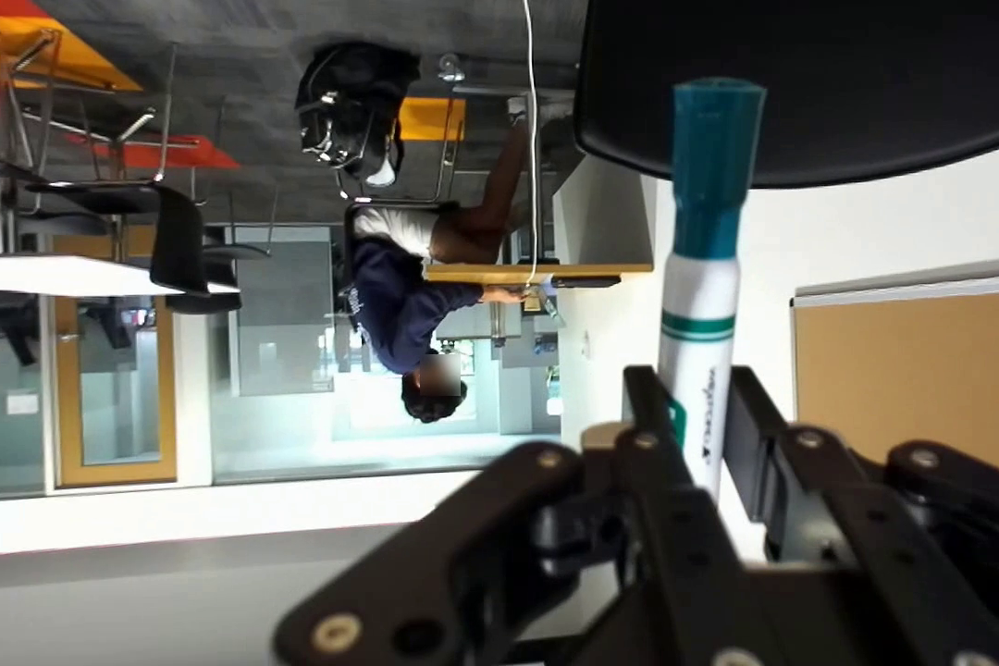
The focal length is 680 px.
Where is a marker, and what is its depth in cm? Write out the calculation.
Position in the image: (699, 304)
Opposite edges: (663, 284), (738, 292)
Size in pixels = sqrt((738 - 663)^2 + (292 - 284)^2) = 75 px
Real size: about 1.6 cm
Distance = focal length * real size / size in pixels = 680 * 1.6 / 75 = 14.5 cm
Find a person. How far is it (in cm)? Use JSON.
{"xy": [391, 304], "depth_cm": 261.4}
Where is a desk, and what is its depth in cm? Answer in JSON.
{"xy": [558, 269], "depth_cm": 226.4}
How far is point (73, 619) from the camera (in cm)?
343.7
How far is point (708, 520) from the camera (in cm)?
9.6
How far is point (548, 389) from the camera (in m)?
5.939
